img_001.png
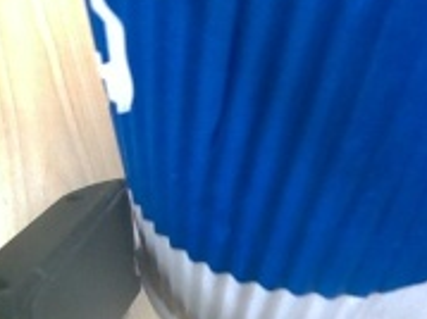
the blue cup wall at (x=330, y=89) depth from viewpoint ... 53mm
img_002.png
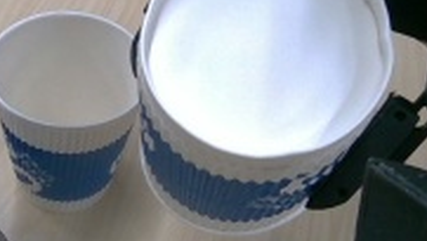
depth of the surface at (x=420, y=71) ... 472mm
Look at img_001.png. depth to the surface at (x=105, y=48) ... 66mm
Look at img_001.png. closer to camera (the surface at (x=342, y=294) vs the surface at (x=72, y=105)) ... The surface at (x=342, y=294)
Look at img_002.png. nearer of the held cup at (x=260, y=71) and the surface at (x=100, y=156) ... The held cup at (x=260, y=71)
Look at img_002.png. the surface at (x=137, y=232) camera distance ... 291mm
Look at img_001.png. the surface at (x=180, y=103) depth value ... 62mm
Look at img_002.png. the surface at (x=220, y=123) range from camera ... 125mm
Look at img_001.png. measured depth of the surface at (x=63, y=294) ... 71mm
